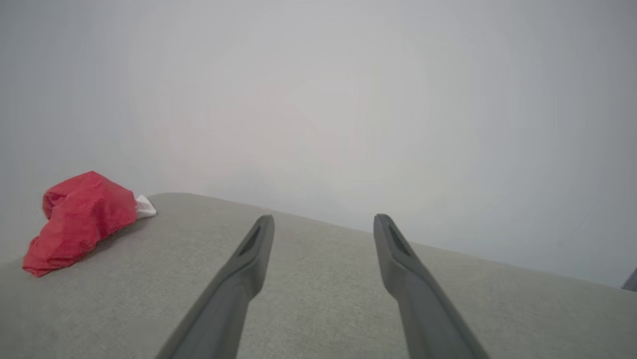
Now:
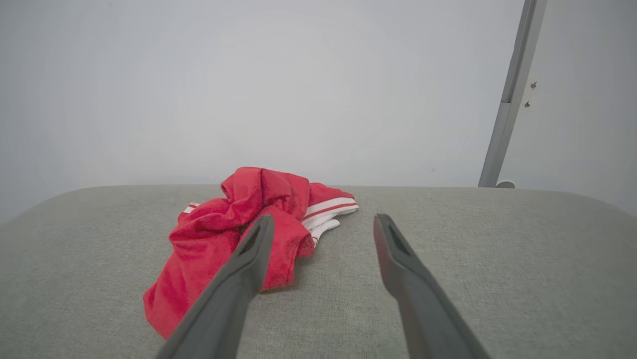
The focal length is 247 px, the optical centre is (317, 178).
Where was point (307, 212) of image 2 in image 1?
hidden
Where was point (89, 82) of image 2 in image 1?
[190, 84]
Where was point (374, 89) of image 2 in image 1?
[517, 140]
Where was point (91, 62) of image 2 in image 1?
[196, 64]
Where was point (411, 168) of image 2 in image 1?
[540, 243]
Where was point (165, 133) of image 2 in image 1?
[253, 146]
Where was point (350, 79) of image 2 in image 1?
[487, 124]
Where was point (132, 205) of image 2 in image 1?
[214, 226]
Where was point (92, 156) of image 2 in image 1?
[177, 153]
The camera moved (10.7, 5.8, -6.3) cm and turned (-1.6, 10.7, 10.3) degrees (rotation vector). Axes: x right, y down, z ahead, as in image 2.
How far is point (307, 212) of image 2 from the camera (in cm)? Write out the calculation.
Match in image 1: hidden, so can't triangulate
Estimated depth ≈ 30.1 cm
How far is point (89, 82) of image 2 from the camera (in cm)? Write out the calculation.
Match in image 1: (190, 84)
Lens distortion: too large to triangulate
Estimated depth ≈ 57.3 cm
